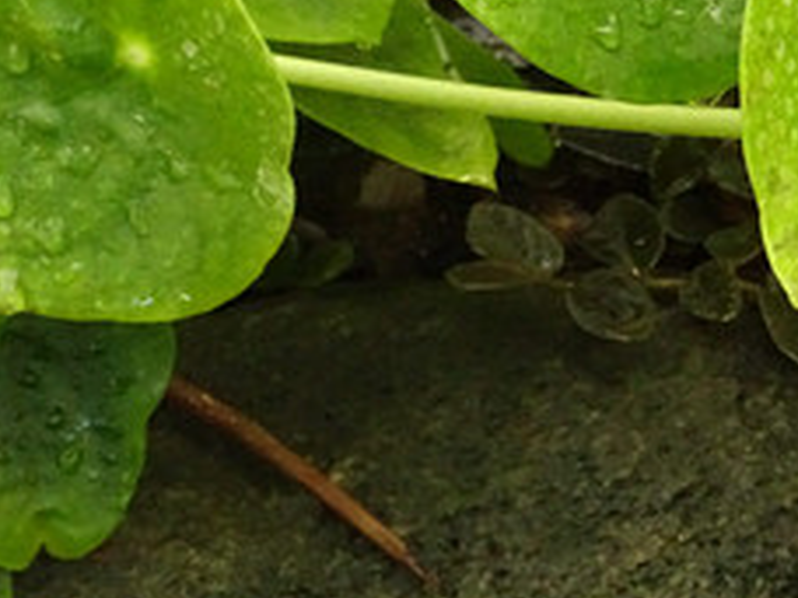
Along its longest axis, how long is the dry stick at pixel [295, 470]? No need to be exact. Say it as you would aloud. five centimetres
